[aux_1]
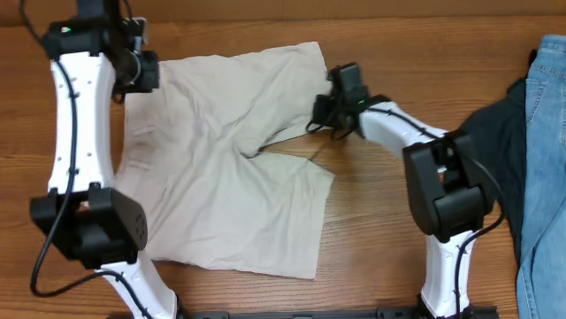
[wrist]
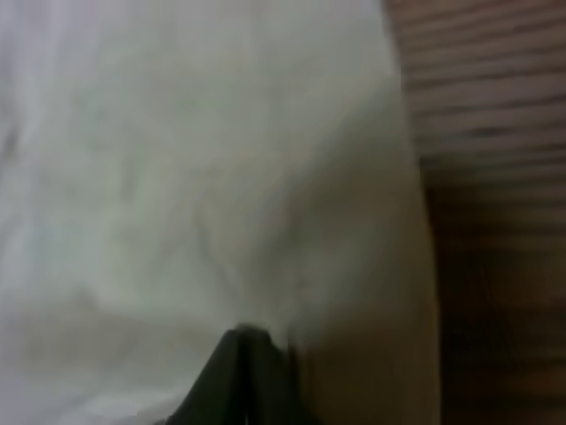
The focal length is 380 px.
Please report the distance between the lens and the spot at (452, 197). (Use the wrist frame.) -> The camera sees the spot at (452, 197) at a depth of 3.7 inches.
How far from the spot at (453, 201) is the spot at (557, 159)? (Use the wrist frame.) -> The distance of the spot at (557, 159) from the spot at (453, 201) is about 0.8 inches.
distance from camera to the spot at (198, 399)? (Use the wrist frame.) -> The spot at (198, 399) has a depth from the camera of 2.3 inches.
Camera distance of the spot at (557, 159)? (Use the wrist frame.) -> The distance between the lens and the spot at (557, 159) is 3.3 inches.
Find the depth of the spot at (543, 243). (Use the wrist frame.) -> The z-distance from the camera to the spot at (543, 243) is 3.3 inches.
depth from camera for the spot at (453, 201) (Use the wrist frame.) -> Seen from the camera, the spot at (453, 201) lies at a depth of 3.7 inches.
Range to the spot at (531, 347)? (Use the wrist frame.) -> The scene depth at the spot at (531, 347) is 3.3 inches.
